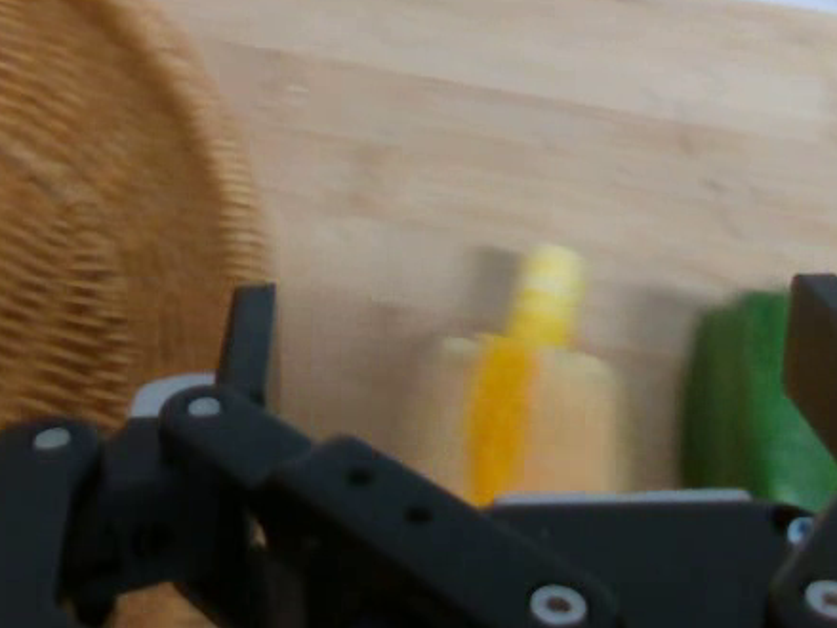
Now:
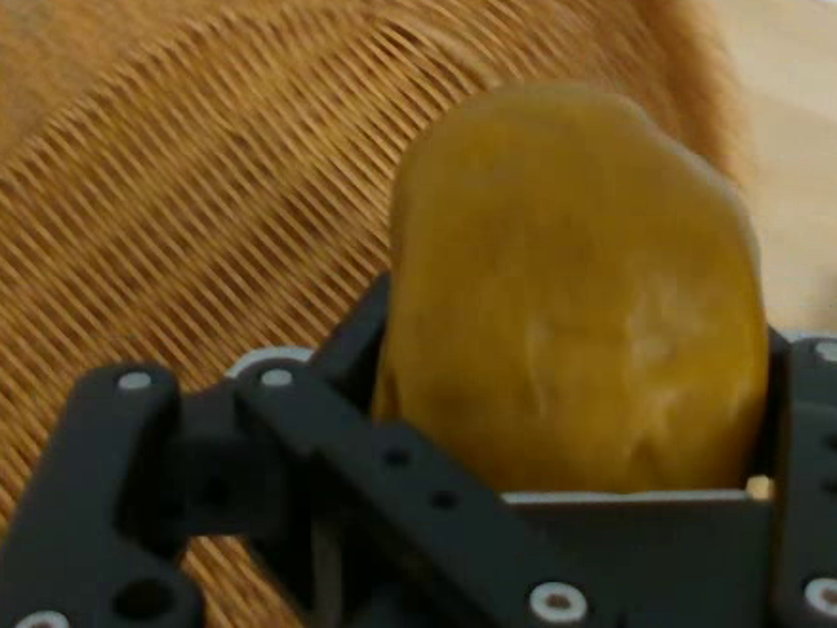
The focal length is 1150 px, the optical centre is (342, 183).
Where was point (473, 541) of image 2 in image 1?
on the gripper
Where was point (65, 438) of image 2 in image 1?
on the gripper
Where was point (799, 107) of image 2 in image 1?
[382, 78]
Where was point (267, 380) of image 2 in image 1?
on the gripper
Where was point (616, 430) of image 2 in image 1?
out of view
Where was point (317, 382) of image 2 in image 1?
on the gripper
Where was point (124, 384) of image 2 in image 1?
on the gripper
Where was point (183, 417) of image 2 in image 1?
on the gripper
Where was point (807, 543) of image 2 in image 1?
on the gripper
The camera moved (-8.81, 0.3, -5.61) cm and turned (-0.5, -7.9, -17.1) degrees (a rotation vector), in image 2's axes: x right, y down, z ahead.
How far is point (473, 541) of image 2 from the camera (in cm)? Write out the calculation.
Match in image 1: it moves with the camera, so can't triangulate
Depth: about 10.3 cm
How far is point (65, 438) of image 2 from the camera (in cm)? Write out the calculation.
Match in image 1: it moves with the camera, so can't triangulate
Depth: about 13.1 cm
